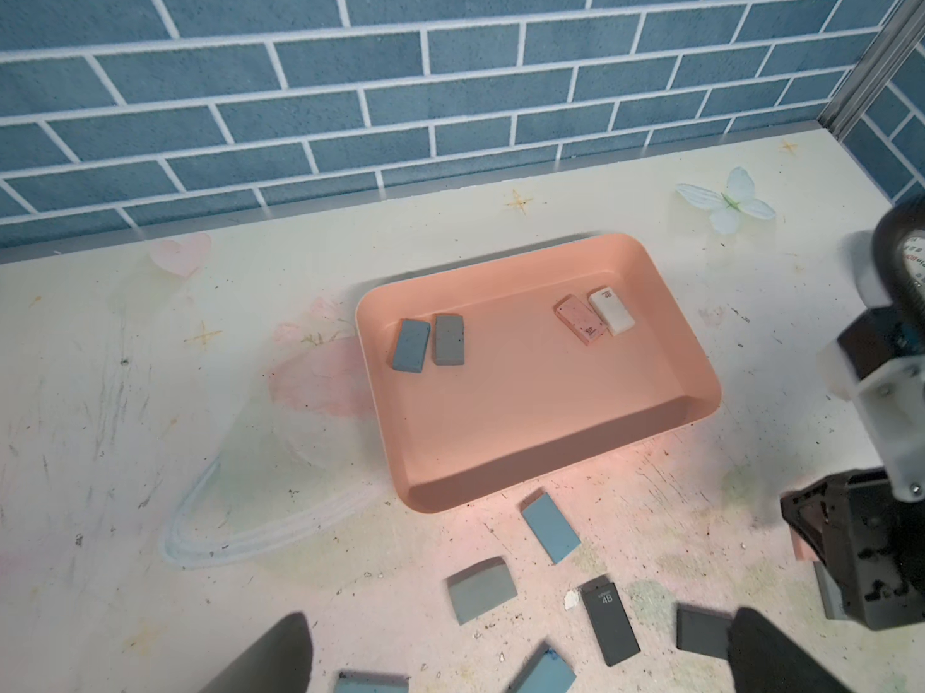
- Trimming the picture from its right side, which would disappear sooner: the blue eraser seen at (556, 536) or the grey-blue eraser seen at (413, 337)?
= the blue eraser
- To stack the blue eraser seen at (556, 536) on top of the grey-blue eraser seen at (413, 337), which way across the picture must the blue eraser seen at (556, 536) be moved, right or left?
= left
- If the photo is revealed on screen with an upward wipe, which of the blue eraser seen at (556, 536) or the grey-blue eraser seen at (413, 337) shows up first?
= the blue eraser
